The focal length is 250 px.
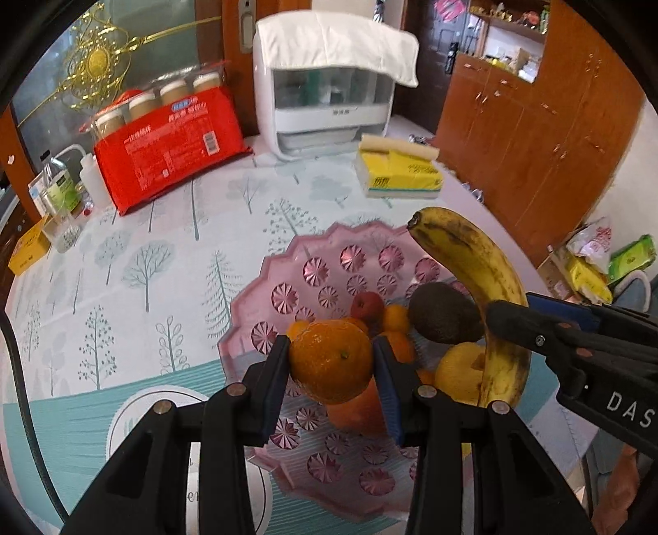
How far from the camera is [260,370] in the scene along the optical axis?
0.09 m

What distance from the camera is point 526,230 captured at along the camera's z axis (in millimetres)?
1315

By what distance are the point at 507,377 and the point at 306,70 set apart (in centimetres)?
47.2

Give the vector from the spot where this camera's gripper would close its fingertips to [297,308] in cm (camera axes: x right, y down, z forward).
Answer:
(-2.9, -0.6, 11.5)

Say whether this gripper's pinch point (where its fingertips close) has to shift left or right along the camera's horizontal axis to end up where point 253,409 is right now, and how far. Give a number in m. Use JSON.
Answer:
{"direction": "left", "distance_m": 0.024}

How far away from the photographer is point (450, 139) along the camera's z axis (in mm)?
1678

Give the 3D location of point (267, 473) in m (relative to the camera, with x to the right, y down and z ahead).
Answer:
(-0.056, 0.181, 0.179)

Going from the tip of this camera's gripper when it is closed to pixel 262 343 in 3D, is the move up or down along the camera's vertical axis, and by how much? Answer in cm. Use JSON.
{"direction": "down", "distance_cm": 2.1}

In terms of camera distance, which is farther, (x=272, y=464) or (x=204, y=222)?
(x=204, y=222)

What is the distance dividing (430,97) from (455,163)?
1118mm

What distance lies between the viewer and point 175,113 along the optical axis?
314 mm

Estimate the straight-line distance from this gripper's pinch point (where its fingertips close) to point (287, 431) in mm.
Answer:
99

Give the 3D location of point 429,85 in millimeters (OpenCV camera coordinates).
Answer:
(1123, -2136, 2022)

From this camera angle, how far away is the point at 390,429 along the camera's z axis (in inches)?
2.99

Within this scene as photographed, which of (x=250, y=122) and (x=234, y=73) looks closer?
(x=234, y=73)

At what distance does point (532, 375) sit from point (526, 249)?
1.61 m

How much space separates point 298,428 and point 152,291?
254 mm

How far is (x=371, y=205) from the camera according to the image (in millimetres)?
387

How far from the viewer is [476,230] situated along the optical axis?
0.12 m

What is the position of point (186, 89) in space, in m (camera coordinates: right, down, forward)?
(-0.263, -0.355, 0.318)

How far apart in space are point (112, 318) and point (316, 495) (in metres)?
0.33

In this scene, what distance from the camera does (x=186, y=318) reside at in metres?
0.26

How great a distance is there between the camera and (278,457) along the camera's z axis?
14.4 cm

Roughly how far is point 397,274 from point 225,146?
0.40 meters

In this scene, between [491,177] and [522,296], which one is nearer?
[522,296]

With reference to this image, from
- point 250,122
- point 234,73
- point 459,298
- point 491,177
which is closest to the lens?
point 459,298

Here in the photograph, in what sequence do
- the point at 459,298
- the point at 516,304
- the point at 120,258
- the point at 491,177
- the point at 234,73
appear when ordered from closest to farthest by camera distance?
the point at 516,304 < the point at 459,298 < the point at 120,258 < the point at 234,73 < the point at 491,177
